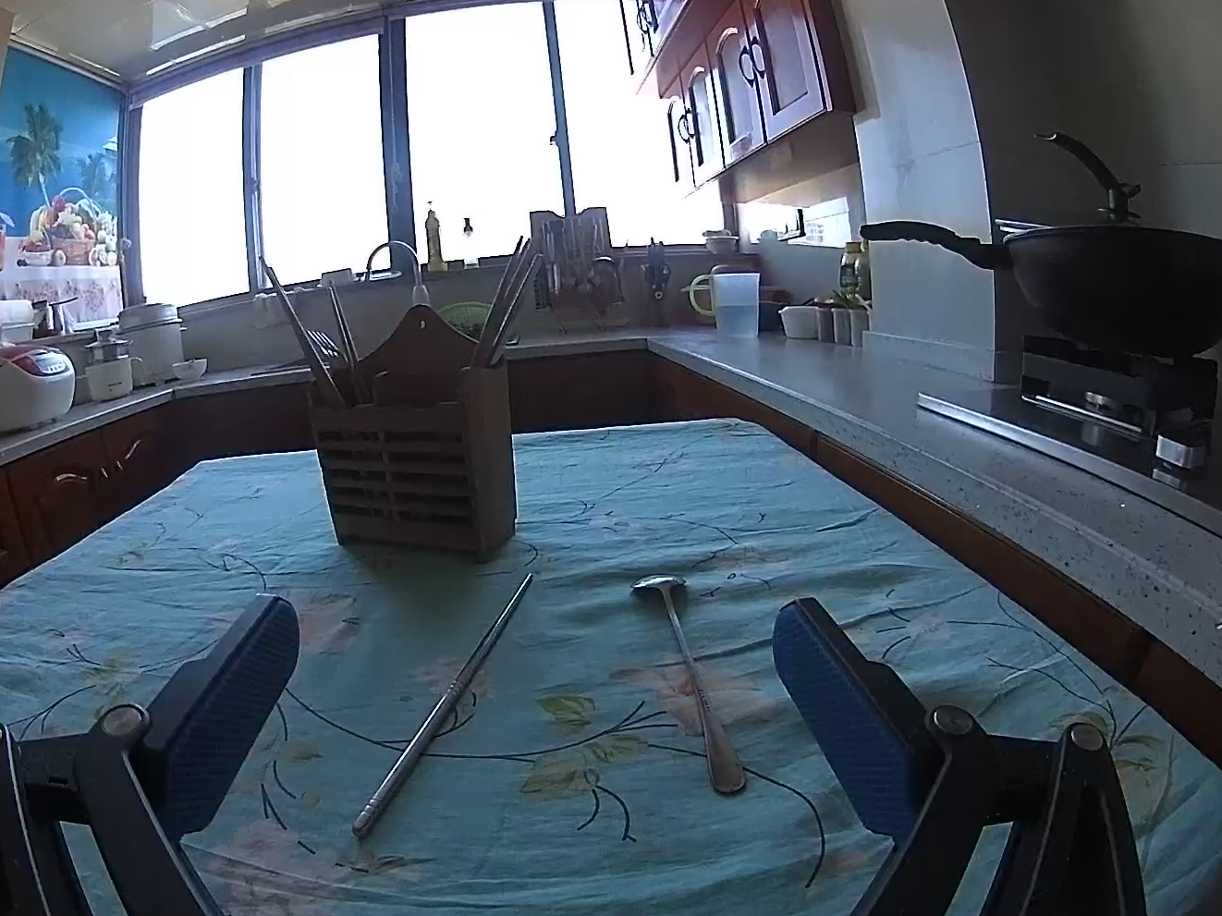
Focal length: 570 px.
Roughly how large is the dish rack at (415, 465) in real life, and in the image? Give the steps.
Physical span ≈ 17.9 cm
Opposite edges: (403, 318), (419, 546)
Span in the image = √((419 − 403)² + (546 − 318)²) = 229 px
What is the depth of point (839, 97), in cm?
76.5
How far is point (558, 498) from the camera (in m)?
0.491
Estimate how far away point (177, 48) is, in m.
1.671
